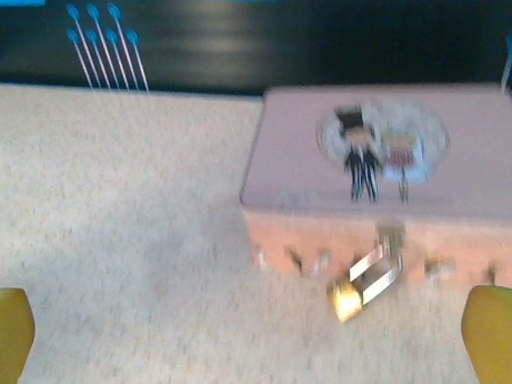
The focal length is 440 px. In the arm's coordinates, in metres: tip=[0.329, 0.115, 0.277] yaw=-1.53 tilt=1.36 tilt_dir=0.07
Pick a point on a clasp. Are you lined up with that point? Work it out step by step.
Clasp: at (389, 250)
Going straight down, the gripper lands: below the picture
Offset right in the picture ~ 0.090 m
Offset up in the picture ~ 0.171 m
Picture right, in the arm's axes = (cos(yaw), sin(yaw)) = (cos(-1.53), sin(-1.53)) = (0.041, -0.999)
Picture up, in the arm's axes = (-sin(yaw), cos(yaw)) = (0.999, 0.041)
Move = offset right * picture right + offset up * picture up = 0.090 * (0.041, -0.999) + 0.171 * (0.999, 0.041) = (0.175, -0.083) m
Target = tip + move = (0.329, 0.115) + (0.175, -0.083) = (0.504, 0.032) m
Length of the move = sqrt(0.175**2 + (-0.083)**2) = 0.194 m
Lined up (within 0.02 m)? 0.194 >= 0.02, so no
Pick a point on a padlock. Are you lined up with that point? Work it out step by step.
Padlock: at (345, 296)
Going straight down, the gripper lands: below the picture
Offset right in the picture ~ 0.052 m
Offset up in the picture ~ 0.152 m
Picture right, in the arm's axes = (cos(yaw), sin(yaw)) = (cos(-1.53), sin(-1.53)) = (0.041, -0.999)
Picture up, in the arm's axes = (-sin(yaw), cos(yaw)) = (0.999, 0.041)
Move = offset right * picture right + offset up * picture up = 0.052 * (0.041, -0.999) + 0.152 * (0.999, 0.041) = (0.154, -0.046) m
Target = tip + move = (0.329, 0.115) + (0.154, -0.046) = (0.483, 0.069) m
Length of the move = sqrt(0.154**2 + (-0.046)**2) = 0.161 m
Lined up (within 0.02 m)? 0.161 >= 0.02, so no
